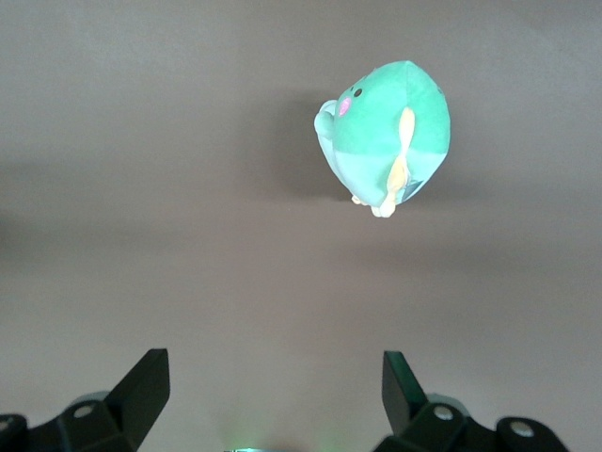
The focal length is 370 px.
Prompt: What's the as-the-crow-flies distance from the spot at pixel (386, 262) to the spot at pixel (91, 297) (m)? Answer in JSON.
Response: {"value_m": 0.442}

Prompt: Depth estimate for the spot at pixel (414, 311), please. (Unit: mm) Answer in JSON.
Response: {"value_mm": 545}

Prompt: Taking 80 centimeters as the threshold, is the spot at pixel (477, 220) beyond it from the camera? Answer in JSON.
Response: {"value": false}

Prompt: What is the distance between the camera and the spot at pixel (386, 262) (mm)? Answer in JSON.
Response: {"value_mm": 520}

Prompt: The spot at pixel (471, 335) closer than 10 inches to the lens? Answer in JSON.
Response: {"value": false}

